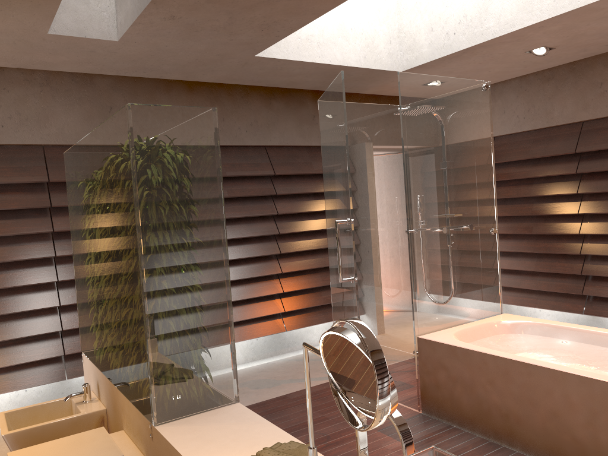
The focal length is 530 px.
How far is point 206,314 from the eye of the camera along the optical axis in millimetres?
2079

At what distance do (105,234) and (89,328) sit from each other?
2.52 feet

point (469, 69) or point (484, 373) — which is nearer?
point (484, 373)

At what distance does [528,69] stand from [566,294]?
2195 mm

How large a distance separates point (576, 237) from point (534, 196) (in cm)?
59

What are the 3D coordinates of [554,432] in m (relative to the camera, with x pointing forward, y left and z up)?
(2.63, -1.25, -1.02)

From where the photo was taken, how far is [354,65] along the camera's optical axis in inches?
170

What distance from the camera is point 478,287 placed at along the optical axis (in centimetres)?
375

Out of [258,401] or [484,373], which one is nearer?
[484,373]

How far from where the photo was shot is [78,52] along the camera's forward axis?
346cm

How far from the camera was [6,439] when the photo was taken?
2.45m

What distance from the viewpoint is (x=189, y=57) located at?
3.73 meters

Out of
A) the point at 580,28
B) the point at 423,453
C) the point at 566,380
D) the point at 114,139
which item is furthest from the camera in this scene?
the point at 580,28

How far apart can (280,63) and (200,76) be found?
700mm

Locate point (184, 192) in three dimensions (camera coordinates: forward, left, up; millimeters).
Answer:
(2030, 459, 139)

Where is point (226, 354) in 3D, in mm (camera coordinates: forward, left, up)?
(2122, 312, -511)

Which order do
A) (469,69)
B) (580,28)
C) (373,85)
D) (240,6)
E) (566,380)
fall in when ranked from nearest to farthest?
(566,380) → (240,6) → (580,28) → (469,69) → (373,85)

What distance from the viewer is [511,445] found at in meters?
2.86

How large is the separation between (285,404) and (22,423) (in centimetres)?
167

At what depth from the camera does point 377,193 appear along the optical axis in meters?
4.40

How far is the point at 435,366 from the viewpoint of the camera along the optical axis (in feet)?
10.8

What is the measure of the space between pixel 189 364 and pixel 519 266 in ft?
14.4
